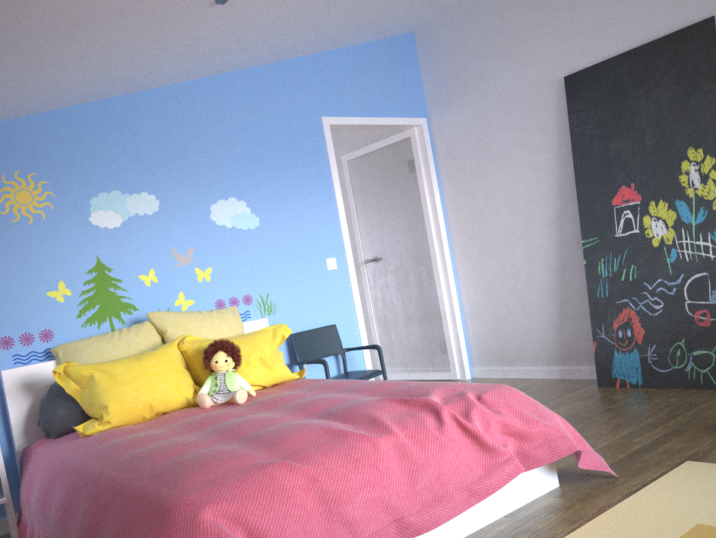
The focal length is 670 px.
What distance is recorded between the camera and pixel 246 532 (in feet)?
5.94

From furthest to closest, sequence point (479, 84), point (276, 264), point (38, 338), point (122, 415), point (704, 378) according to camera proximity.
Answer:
point (479, 84) > point (276, 264) > point (704, 378) > point (38, 338) > point (122, 415)

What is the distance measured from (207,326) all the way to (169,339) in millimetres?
221

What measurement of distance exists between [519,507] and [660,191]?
2.30m

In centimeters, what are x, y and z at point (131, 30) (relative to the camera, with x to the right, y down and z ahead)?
(-97, -103, 294)

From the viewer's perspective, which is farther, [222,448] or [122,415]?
[122,415]

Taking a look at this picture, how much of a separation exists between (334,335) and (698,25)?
283 cm

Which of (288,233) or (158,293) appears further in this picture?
(288,233)

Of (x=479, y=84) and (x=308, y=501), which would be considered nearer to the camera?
(x=308, y=501)

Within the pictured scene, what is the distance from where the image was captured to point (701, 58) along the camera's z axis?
3.75 m

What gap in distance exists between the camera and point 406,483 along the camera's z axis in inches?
84.3

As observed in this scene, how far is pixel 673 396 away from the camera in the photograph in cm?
374

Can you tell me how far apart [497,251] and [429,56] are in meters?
1.65

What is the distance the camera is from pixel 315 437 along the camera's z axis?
2.23 m

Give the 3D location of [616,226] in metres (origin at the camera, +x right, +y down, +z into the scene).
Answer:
(1.59, -0.26, 4.18)

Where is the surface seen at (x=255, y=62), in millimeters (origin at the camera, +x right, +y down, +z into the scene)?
(-665, -1341, 4430)

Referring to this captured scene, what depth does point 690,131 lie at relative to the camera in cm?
381

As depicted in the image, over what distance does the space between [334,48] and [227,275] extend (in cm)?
190

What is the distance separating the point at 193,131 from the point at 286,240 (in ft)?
2.99

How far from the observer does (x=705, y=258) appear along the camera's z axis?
3.75 m

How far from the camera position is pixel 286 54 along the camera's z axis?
4555 mm

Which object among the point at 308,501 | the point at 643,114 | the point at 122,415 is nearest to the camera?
the point at 308,501

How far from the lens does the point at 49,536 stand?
2.64 meters
